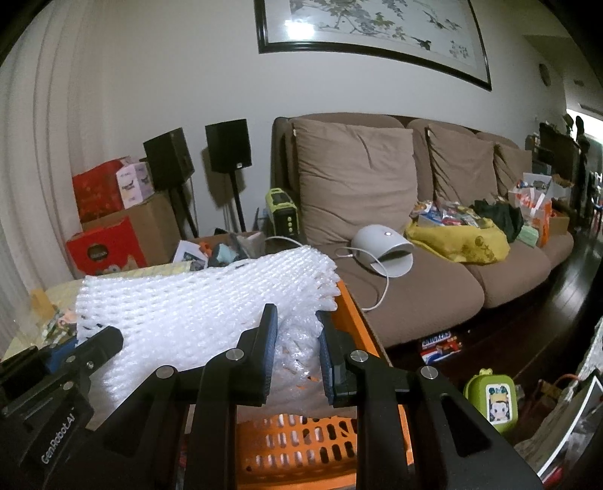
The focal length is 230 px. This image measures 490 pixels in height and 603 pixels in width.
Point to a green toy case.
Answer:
(494,403)

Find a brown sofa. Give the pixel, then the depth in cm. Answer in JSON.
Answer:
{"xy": [415, 271], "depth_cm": 64.9}

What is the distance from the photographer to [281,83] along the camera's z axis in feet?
3.039

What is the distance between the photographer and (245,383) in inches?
2.60

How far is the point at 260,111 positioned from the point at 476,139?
121.3 cm

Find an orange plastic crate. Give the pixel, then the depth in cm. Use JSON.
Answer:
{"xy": [347, 437], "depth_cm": 22.9}

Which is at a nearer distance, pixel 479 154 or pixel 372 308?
pixel 372 308

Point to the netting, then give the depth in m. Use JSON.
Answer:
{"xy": [196, 309], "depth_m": 0.129}

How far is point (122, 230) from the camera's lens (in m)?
0.663

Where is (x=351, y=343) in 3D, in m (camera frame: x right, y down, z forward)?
(0.023, 0.039, 0.089)

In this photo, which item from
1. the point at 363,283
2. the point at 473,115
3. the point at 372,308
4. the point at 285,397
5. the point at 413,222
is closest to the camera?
the point at 285,397

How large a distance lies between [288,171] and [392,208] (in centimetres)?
49.3

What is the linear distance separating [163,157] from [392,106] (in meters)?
1.166

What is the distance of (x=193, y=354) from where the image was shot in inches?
4.54

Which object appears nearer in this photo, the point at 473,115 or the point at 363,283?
the point at 363,283

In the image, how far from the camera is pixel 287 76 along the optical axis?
2.986ft

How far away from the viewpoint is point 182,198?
0.919 meters

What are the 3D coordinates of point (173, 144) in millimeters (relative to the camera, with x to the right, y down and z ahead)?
(-460, -399, 722)

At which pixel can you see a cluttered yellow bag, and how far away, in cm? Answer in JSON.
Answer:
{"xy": [460, 234], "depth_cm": 66.4}

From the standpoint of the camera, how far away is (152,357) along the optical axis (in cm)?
11.2

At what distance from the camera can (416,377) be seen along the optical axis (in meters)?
0.064

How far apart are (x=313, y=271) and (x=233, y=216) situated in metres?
1.134
